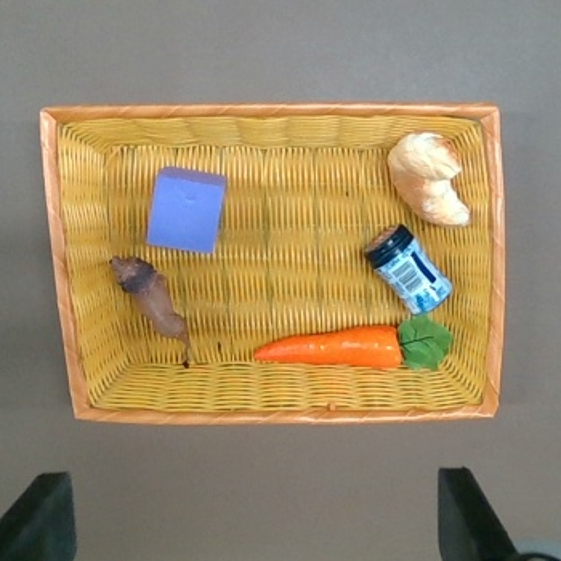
if the hand moves 780mm straight ahead, does it still fall short of the small labelled jar
(yes/no)
Answer: no
if the hand moves 250mm straight ahead, does it still fall short of the orange toy carrot at (417, 345)
(yes/no)
Answer: yes
if the hand moves 200mm straight ahead, does it still fall short of the yellow woven tray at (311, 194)
(yes/no)
Answer: yes
In this wrist-cam shot, is the yellow woven tray right of the fingers? (yes/no)
Answer: yes
